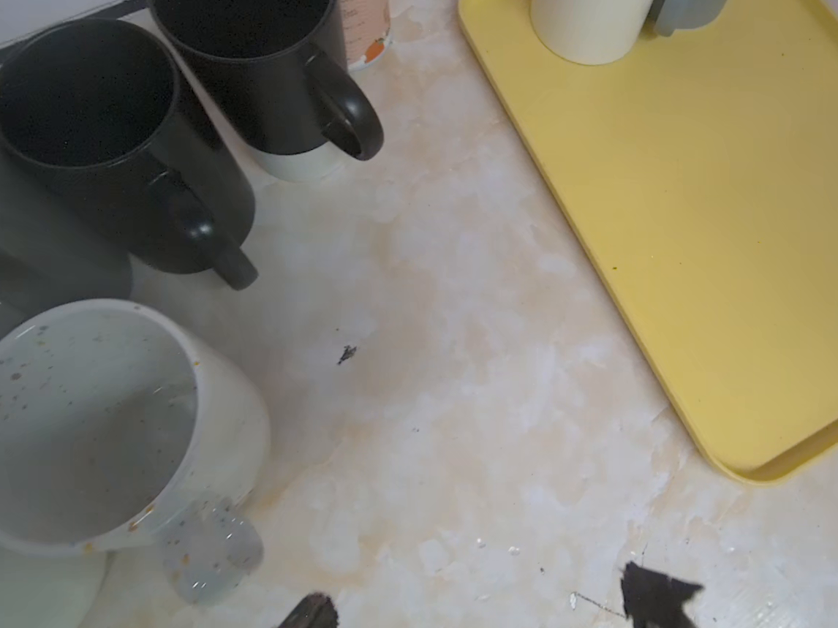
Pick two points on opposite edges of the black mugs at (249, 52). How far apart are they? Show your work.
Physical size ≈ 7.4 cm
Opposite edges: (190, 69), (341, 26)
Apparent size = sqrt((341 - 190)^2 + (69 - 26)^2) = 157 px
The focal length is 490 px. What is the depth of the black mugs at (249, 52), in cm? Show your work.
Distance from the camera = focal length * physical size / apparent size = 490 * 7.4 / 157 = 23.1 cm
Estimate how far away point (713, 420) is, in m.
0.292
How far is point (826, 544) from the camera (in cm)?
27.8
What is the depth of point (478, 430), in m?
0.284
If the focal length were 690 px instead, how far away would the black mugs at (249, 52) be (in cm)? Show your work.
Distance from the camera = focal length * physical size / apparent size = 690 * 7.4 / 157 = 32.5 cm
